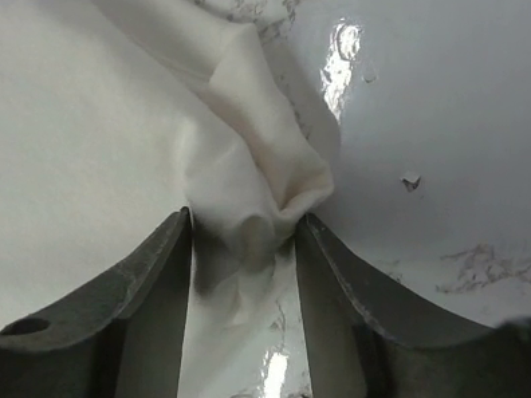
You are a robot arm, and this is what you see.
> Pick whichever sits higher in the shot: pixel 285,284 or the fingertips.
The fingertips.
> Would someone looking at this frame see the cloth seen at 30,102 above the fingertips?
Yes.
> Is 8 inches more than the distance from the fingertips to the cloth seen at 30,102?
Yes.
